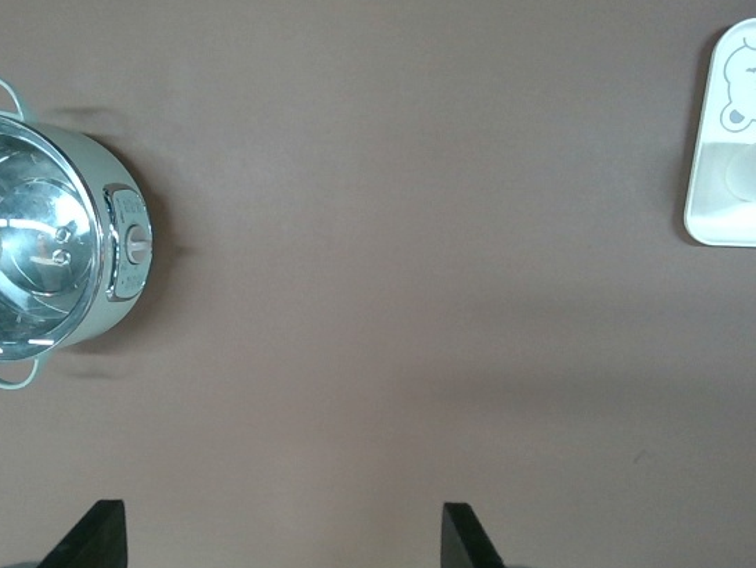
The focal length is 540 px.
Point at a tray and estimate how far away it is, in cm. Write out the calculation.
Location: (723, 144)
Endpoints: (719, 39), (719, 245)
Size in pixels = 245 - 39 = 206 px
Actual size ≈ 20.7 cm
Depth = focal length × actual size / size in pixels = 540 × 20.7 / 206 = 54.3 cm
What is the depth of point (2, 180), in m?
0.576
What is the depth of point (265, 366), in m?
0.657
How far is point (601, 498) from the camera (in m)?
0.641
